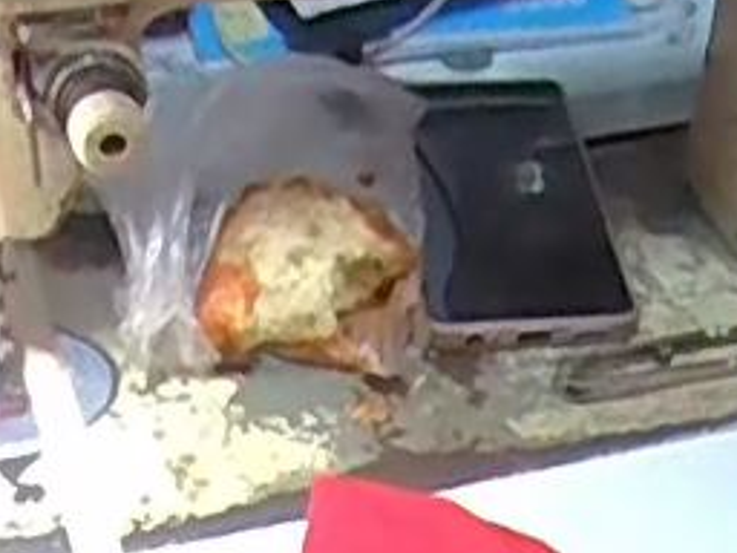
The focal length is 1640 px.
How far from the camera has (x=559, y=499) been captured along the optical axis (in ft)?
1.66

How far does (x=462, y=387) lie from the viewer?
1.772 feet

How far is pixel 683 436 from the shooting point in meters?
0.53

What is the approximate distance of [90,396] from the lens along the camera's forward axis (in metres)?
0.53

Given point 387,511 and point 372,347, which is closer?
point 387,511

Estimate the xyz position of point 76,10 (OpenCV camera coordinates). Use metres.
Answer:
(-0.075, -0.069, 0.428)

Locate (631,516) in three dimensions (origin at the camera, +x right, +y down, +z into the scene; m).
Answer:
(0.081, 0.074, 0.498)

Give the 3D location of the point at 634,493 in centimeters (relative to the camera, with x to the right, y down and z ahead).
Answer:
(8.1, 6.6, 49.8)

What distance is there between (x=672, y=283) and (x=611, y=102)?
173 millimetres

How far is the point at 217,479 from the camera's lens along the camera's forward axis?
0.50 m

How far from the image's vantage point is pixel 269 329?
540mm

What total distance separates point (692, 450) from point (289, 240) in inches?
5.76

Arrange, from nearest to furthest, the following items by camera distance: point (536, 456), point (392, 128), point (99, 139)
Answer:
point (99, 139)
point (536, 456)
point (392, 128)

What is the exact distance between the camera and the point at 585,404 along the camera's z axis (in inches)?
20.90

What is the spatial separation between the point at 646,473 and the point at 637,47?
280 mm

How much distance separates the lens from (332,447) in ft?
1.68

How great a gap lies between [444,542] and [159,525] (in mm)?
100

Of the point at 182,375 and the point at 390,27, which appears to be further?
the point at 390,27

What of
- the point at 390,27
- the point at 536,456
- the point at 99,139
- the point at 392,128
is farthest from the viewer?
the point at 390,27

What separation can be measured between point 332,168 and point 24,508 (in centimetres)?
17.0

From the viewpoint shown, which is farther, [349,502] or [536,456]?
[536,456]

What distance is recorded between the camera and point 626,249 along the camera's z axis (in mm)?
599

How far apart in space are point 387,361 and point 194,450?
0.225 ft
